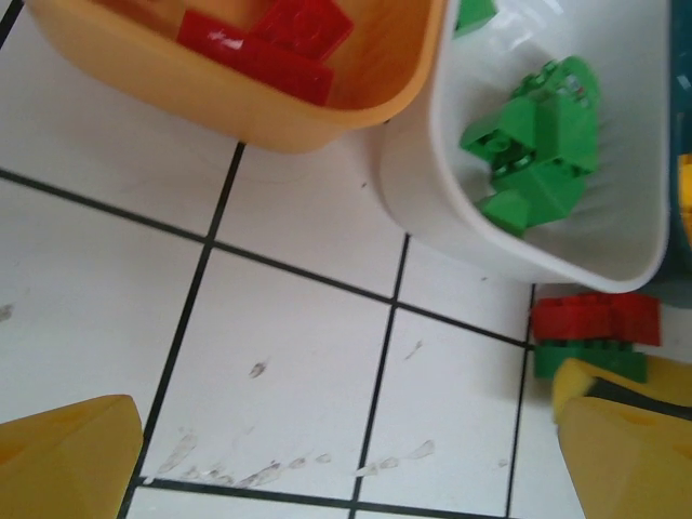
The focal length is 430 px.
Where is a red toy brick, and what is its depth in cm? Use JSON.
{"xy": [304, 78], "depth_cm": 19.3}
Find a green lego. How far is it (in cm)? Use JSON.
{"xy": [613, 356], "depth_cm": 24.9}
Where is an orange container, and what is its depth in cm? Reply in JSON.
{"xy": [381, 65], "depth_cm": 20.4}
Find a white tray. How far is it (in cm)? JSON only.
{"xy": [609, 245], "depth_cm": 24.8}
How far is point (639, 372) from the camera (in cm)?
25.5
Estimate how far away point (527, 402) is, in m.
0.259
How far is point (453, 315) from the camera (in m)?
0.244
